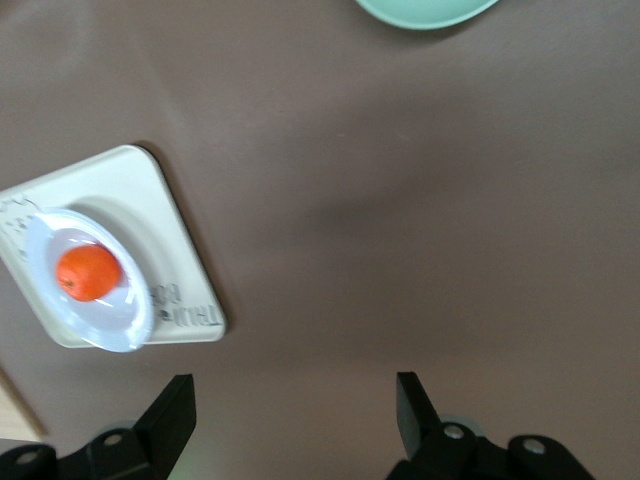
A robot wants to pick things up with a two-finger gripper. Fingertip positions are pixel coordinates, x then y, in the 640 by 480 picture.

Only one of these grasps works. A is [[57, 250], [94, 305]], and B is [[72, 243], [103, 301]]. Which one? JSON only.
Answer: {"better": "B", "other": "slips"}

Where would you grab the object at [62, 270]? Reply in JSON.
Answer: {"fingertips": [[69, 244], [111, 296]]}

